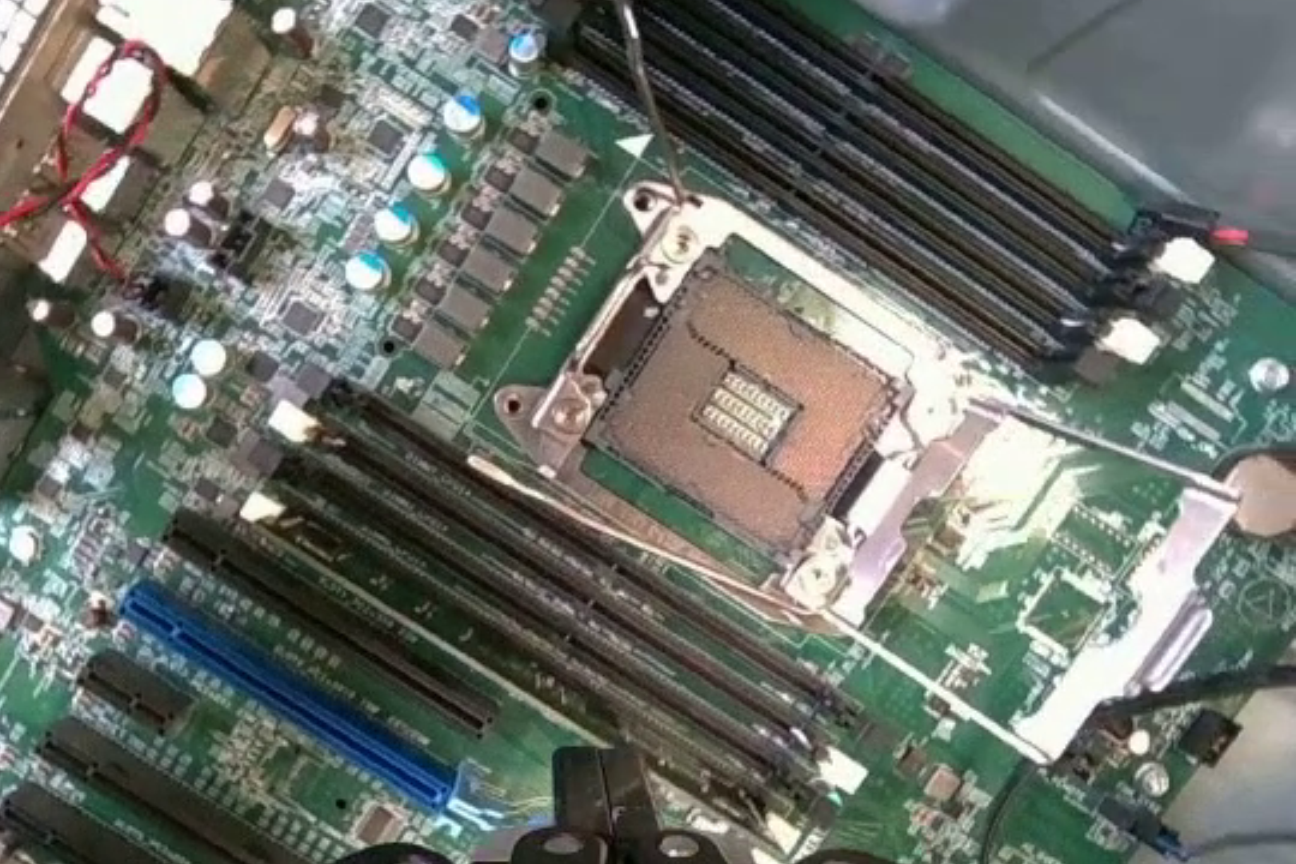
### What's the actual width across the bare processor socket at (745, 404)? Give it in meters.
That'd be about 0.057 m.

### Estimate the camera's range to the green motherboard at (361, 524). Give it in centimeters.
Around 22.5 cm.

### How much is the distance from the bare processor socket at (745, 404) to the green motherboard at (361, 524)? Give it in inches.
~3.8 in

